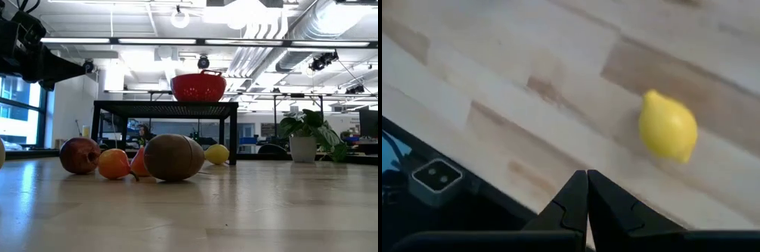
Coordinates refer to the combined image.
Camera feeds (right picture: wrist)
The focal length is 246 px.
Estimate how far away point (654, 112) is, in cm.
19.4
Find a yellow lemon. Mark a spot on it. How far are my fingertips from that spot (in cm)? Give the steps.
Where the fingertips would meet: pixel (590, 178), depth ≈ 10.9 cm
Yellow lemon: pixel (668, 125), depth ≈ 18.9 cm
Ahead = object depth − fingertip depth = 18.9 − 10.9 = 8.0 cm
Right of the fingertips ≈ 6.8 cm
Down from the fingertips ≈ -2.7 cm
Straight-line distance = √(ahead² + right² + down²) = √(8.0² + 6.8² + (-2.7)²) = 10.8 cm
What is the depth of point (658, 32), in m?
0.200
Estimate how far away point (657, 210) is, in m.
0.253
